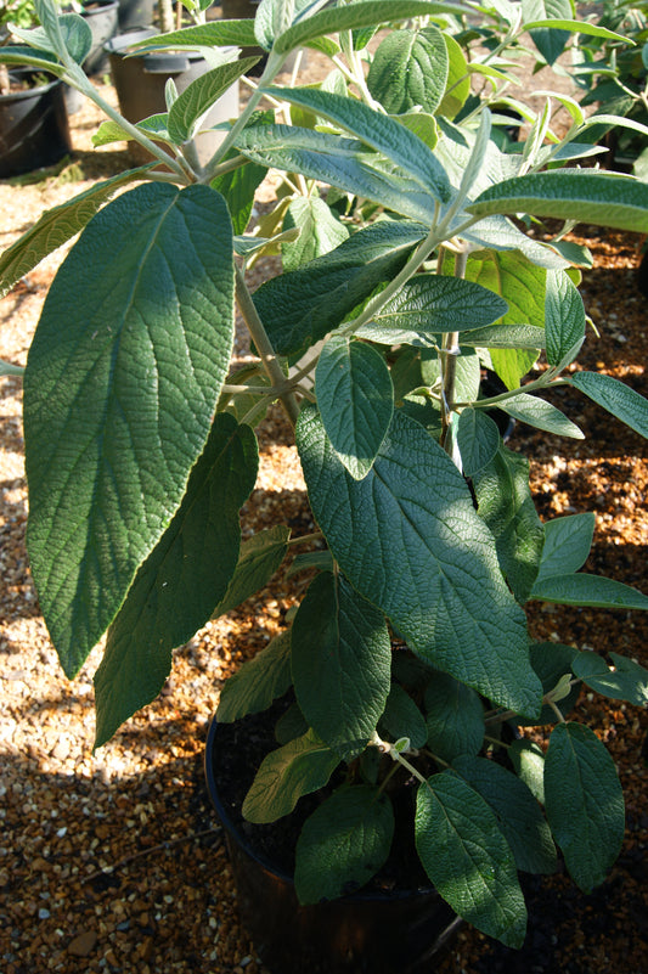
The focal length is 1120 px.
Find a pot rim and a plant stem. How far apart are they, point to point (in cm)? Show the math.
Pot rim: at (265, 861), depth ≈ 76.6 cm
Plant stem: at (263, 344), depth ≈ 58.2 cm
Offset in the image plane ≈ 33.1 cm
Depth offset = 76.6 − 58.2 = 18.4 cm
Straight-line distance = √(offset in the image plane² + depth offset²) = √(33.1² + 18.4²) = 37.9 cm
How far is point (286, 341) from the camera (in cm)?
57.0
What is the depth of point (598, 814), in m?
0.708
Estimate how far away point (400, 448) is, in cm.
57.2
